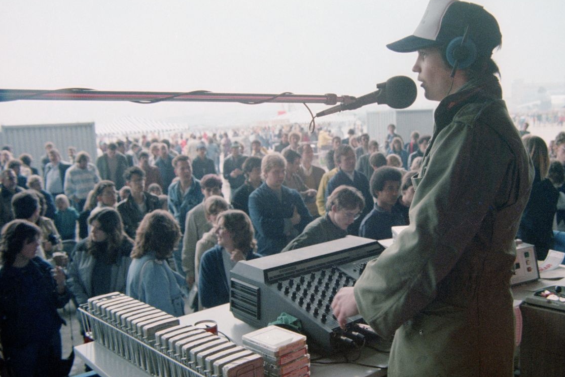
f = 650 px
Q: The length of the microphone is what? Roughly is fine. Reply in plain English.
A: The longest side of the microphone is approximately 0.3 m.
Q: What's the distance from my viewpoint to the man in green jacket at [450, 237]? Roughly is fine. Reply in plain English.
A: The man in green jacket at [450, 237] appears at a camera distance of 1.4 m.
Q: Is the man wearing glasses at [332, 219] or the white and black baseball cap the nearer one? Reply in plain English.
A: Of the man wearing glasses at [332, 219] and the white and black baseball cap, the lower depth value goes to the white and black baseball cap.
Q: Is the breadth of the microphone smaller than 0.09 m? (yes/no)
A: yes
